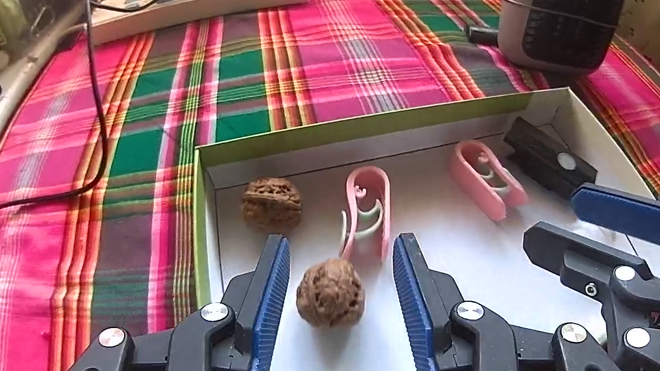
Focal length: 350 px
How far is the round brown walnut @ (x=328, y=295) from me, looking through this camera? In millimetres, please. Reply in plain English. Depth: 126 mm.
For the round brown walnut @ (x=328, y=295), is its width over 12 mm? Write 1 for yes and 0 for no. 1
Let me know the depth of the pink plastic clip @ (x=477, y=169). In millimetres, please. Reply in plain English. 189 mm.
